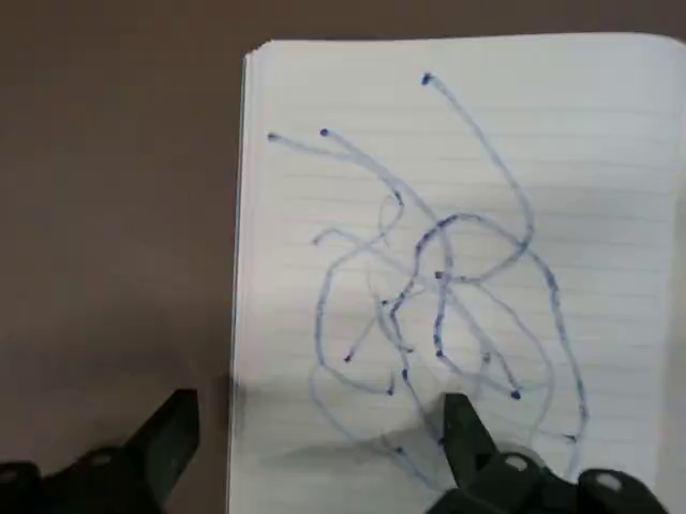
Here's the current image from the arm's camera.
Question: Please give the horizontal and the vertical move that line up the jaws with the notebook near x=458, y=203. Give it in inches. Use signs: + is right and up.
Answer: [2, 3]

